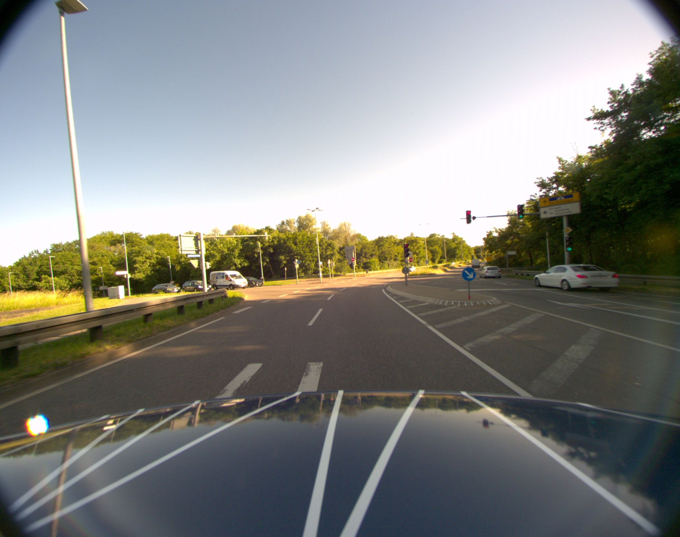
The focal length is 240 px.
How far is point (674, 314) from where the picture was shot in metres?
7.48

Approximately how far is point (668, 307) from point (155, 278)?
8080 cm

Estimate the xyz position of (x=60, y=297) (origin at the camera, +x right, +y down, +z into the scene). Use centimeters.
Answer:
(-2000, 186, 1703)

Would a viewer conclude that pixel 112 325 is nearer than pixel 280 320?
Yes

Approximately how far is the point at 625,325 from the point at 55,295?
90.1 feet

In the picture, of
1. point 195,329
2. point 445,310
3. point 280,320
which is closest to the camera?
point 195,329

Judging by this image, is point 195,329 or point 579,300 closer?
point 195,329

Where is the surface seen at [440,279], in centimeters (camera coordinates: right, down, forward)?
(1210, 100, 2924)

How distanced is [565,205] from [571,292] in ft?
27.8

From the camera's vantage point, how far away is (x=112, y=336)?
605cm

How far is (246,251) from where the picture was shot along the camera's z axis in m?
55.2

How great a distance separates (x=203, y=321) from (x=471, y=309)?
952cm

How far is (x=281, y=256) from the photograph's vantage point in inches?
2127

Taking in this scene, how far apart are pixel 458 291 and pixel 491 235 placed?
4859 cm

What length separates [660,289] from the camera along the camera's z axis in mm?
11633

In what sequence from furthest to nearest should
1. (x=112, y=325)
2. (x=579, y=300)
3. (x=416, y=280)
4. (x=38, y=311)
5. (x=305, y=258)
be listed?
1. (x=305, y=258)
2. (x=416, y=280)
3. (x=38, y=311)
4. (x=579, y=300)
5. (x=112, y=325)

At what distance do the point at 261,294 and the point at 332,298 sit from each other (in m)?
6.88

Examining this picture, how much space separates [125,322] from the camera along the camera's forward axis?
5407mm

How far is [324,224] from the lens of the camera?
244 ft

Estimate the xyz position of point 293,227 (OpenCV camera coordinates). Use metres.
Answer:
(-14.63, -13.28, 73.35)

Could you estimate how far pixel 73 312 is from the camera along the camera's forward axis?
11.7 meters

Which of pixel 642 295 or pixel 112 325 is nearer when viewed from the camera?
pixel 112 325

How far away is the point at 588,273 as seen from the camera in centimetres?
1168
